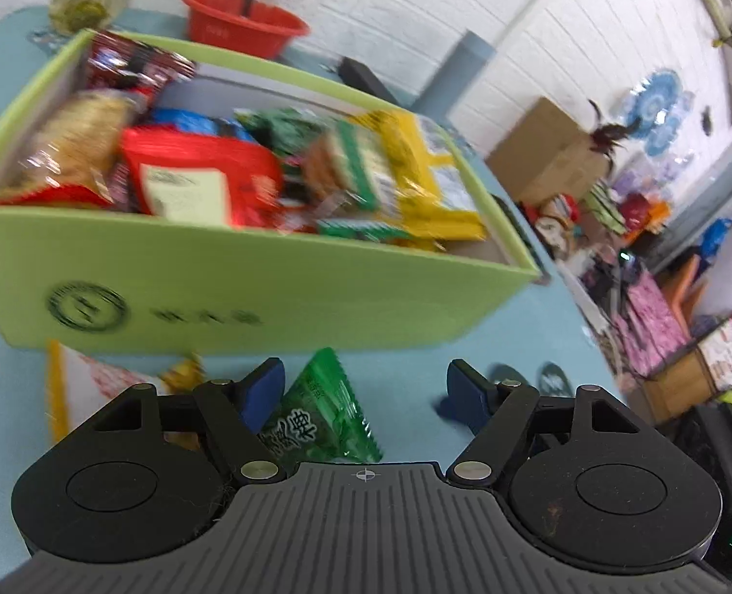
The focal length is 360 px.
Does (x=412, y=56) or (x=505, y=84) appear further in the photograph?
(x=505, y=84)

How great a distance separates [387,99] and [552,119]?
50.0 centimetres

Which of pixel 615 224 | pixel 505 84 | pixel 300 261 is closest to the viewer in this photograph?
pixel 300 261

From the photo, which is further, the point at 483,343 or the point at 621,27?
the point at 621,27

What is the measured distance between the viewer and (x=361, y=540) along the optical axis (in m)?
0.05

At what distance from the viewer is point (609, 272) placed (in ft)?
2.26

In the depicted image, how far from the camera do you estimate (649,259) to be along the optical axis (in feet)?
7.00

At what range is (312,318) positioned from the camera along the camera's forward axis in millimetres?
164

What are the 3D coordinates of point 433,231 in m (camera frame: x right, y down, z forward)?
(0.041, -0.040, 0.214)

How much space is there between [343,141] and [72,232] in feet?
0.42

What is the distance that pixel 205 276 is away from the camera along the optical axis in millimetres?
115

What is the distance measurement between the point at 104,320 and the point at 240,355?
0.07m

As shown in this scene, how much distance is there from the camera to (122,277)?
0.10 m

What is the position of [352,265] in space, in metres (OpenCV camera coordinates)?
(-0.005, -0.012, 0.137)

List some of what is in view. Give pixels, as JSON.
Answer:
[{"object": "green packet", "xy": [321, 413]}]

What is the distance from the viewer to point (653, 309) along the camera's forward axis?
4.213ft

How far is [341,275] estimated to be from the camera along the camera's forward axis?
140 millimetres

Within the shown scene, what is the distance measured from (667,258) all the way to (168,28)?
330.1 centimetres
